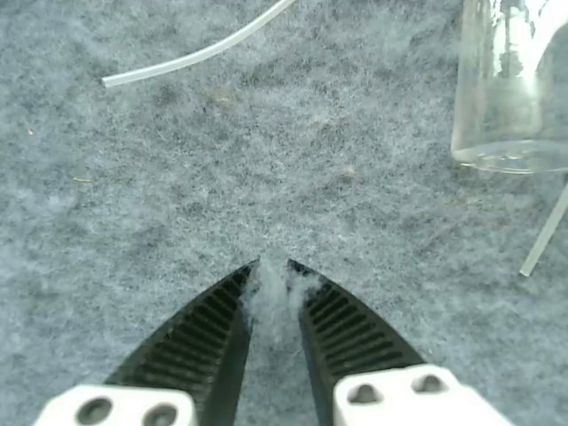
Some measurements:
Prompt: what depth is the thin dip tube at (195, 55) at
Reply in plain English.
Response: Depth: 14.5 cm.

Prompt: What's the depth of the spot at (154, 160) in this frame? Reply in plain English.
Response: 14.2 cm, roughly.

Prompt: How far back from the lens is the spot at (132, 220)? Reply in plain English.
Response: Depth: 14.1 cm.

Prompt: distance camera the spot at (167, 331)
Reply in plain English.
Response: The depth is 9.8 cm.

Prompt: How far off is the spot at (250, 197) from whoever took this picture? Reply in plain English.
Response: Approximately 14.0 cm.

Prompt: I need to know which is nearer the camera, the spot at (450, 191) or the spot at (185, 359). Reply in plain English.
Response: Closer: the spot at (185, 359)

Prompt: i need the depth for the spot at (104, 120)
Reply in plain English.
Response: Somewhere near 14.4 cm.

